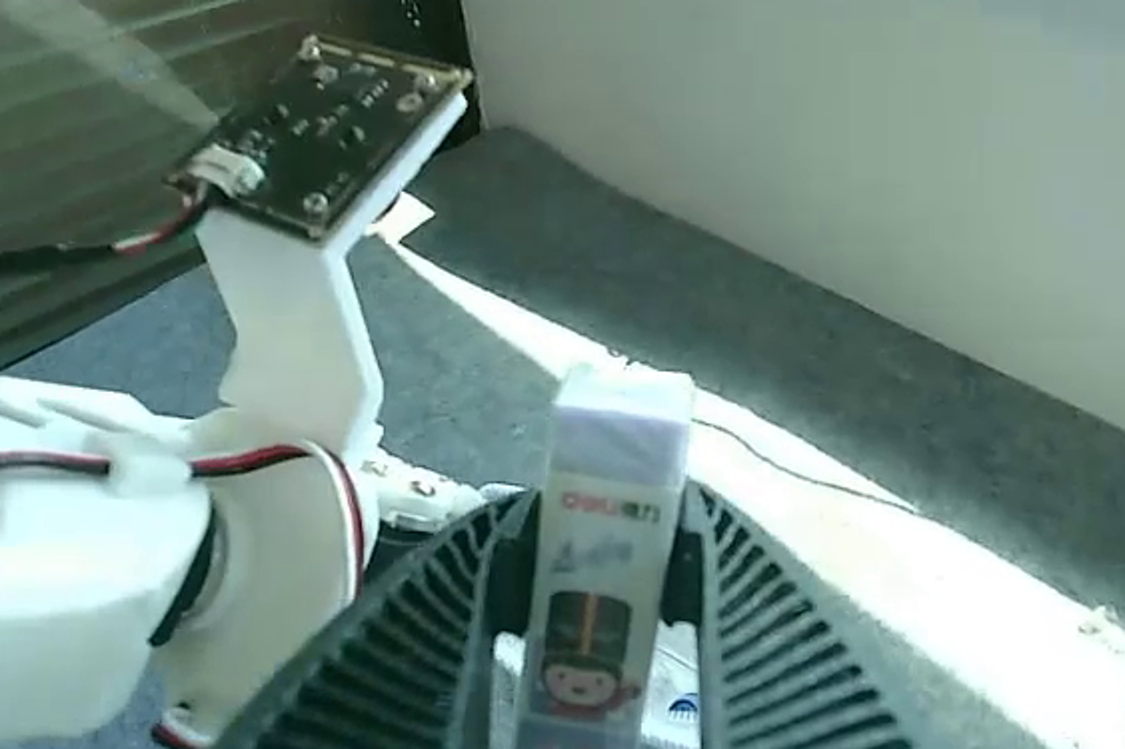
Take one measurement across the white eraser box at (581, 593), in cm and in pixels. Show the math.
Actual size ≈ 1.7 cm
Opposite edges: (531, 588), (660, 603)
Size in pixels = √((660 - 531)² + (603 - 588)²) = 130 px
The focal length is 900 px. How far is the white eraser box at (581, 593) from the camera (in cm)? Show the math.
Depth = focal length · actual size / size in pixels = 900 · 1.7 / 130 = 11.8 cm
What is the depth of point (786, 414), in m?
0.518
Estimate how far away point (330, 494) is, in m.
0.155
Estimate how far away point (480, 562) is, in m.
0.109
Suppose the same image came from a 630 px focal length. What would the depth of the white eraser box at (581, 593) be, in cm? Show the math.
Depth = focal length · actual size / size in pixels = 630 · 1.7 / 130 = 8.2 cm
